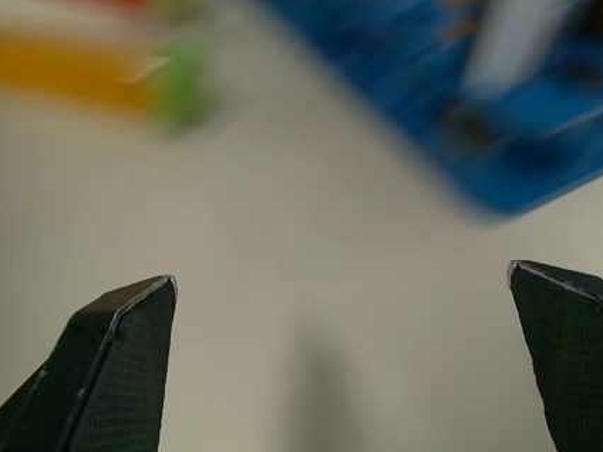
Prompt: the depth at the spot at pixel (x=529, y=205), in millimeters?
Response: Somewhere near 217 mm.

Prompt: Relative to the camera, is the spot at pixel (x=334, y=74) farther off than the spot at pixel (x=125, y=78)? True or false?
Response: true

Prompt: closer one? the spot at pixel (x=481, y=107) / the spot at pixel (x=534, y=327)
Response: Going with the spot at pixel (x=534, y=327).

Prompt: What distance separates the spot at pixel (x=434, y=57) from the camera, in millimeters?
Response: Roughly 227 mm.

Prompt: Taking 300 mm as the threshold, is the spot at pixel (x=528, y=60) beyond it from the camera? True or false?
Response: false

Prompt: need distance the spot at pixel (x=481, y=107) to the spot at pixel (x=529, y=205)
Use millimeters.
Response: Estimated: 42 mm.

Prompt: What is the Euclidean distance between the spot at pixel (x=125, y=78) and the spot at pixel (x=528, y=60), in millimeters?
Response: Just about 153 mm.

